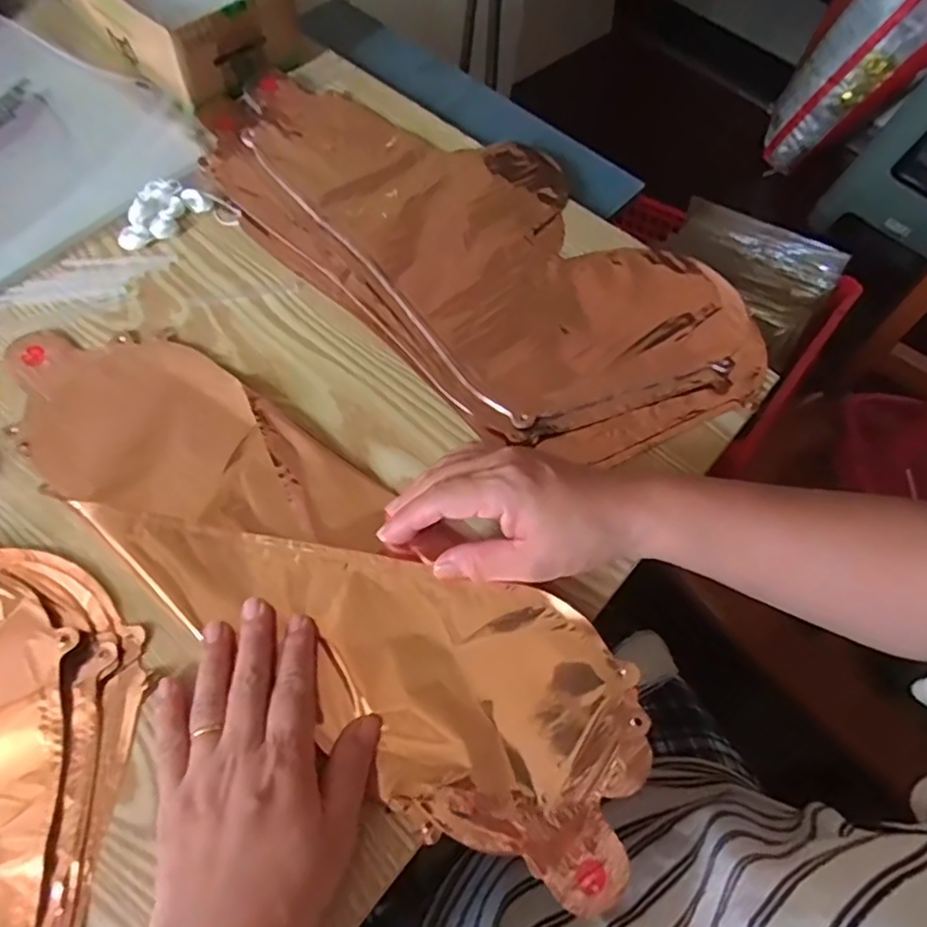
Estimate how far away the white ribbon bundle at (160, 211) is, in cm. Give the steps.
Opposite edges: (117, 243), (196, 189)
Real span ~ 7.3 cm
Span in the image = sqrt((196 - 117)**2 + (243 - 189)**2) = 96 px
Focal length ~ 630 px
Distance from the camera = focal length * real span / span in the image = 630 * 7.3 / 96 = 47.9 cm
